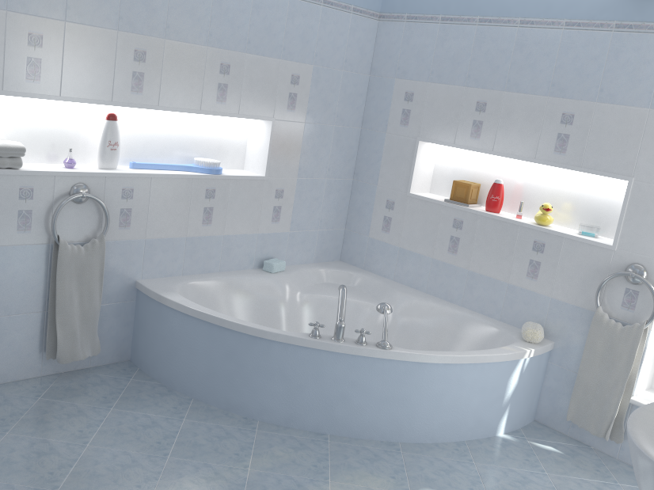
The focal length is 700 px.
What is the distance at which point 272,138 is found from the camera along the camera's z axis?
4.01 metres

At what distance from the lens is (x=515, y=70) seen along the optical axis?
3.76 m

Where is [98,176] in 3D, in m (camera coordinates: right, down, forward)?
(-1.09, -0.32, 3.30)

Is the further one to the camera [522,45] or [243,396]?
[522,45]

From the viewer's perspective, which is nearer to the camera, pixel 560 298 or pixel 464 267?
pixel 560 298

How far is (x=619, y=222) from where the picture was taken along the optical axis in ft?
11.2

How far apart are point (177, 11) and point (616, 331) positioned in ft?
8.53

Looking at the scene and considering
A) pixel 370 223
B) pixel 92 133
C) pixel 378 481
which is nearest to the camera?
pixel 378 481

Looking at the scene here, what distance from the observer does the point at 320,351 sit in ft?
10.4

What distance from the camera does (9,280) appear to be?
10.2 ft

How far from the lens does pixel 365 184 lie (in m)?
4.52

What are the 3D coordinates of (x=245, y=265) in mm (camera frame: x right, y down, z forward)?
(-478, 121, 4116)

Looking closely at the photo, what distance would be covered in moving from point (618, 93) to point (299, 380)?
2025 mm

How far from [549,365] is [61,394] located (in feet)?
8.00

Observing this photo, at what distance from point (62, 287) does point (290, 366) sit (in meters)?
1.13

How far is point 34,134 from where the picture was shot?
3.22 meters

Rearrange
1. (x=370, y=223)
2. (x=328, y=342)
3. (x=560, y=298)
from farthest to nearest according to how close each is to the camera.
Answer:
(x=370, y=223), (x=560, y=298), (x=328, y=342)

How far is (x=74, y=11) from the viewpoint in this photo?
3.01 metres

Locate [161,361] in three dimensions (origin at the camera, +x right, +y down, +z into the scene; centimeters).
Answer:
(-83, 58, 348)

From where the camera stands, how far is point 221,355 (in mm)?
3282

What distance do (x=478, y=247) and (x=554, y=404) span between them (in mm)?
921

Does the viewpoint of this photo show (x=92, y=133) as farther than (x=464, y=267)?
No

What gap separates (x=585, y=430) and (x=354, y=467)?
49.7 inches
